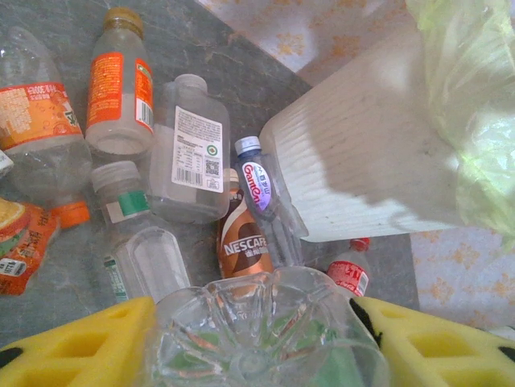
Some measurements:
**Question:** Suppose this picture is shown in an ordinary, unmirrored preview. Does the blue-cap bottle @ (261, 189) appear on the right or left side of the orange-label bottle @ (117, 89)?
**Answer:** Right

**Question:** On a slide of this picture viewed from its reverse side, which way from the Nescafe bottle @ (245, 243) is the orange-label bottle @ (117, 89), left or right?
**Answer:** Right

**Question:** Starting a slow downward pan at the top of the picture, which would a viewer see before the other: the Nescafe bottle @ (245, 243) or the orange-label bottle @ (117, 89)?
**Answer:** The orange-label bottle

